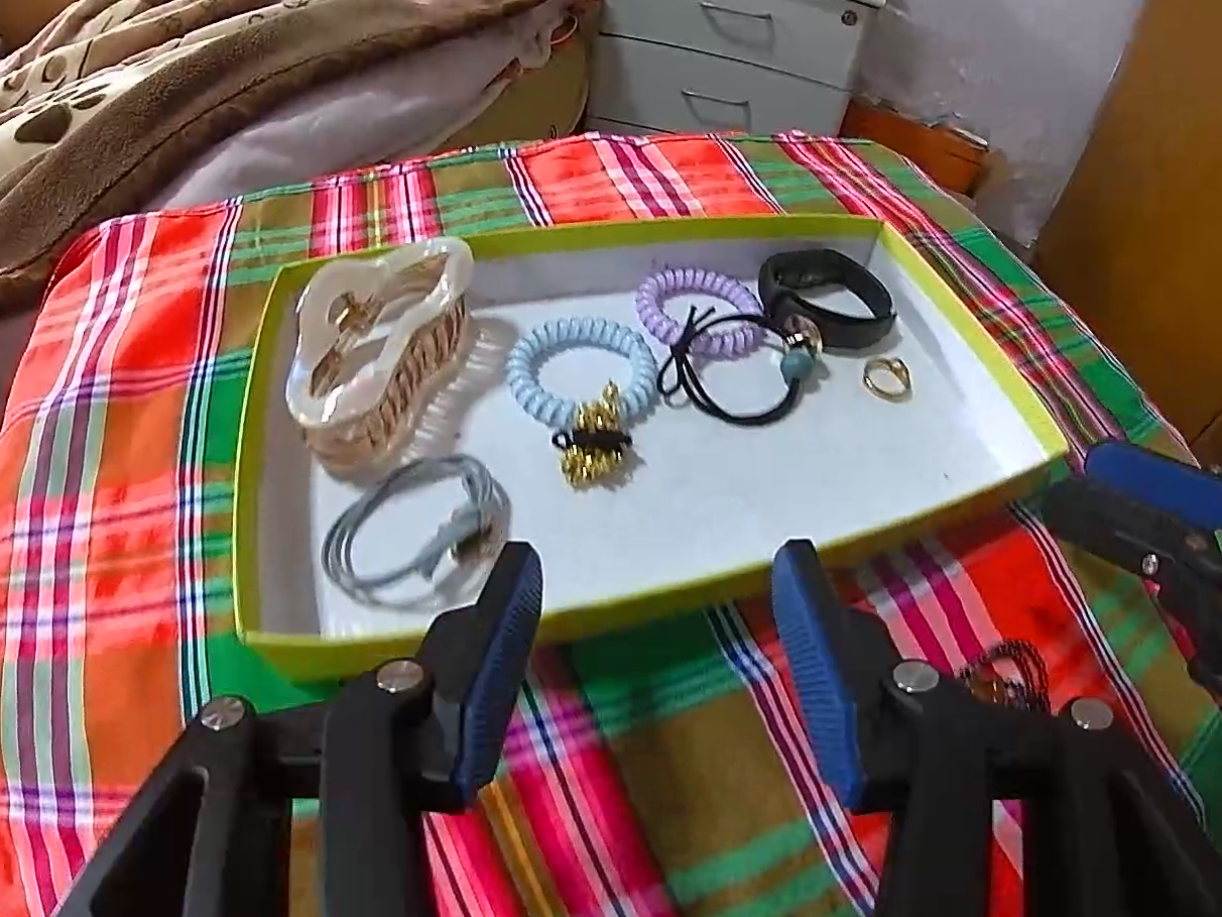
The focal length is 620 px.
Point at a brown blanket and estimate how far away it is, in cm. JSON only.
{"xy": [229, 18], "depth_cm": 60.7}
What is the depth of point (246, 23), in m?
0.602
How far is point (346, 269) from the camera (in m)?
0.191
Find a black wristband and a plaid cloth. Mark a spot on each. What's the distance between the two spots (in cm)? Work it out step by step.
Black wristband: at (801, 268), depth ~ 27.7 cm
Plaid cloth: at (654, 851), depth ~ 12.8 cm
Offset across the image ~ 18.8 cm
Depth offset = 27.7 - 12.8 = 14.9 cm
Straight-line distance = sqrt(offset across the image**2 + depth offset**2) = sqrt(18.8**2 + 14.9**2) = 24.0 cm
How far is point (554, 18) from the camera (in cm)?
75.0
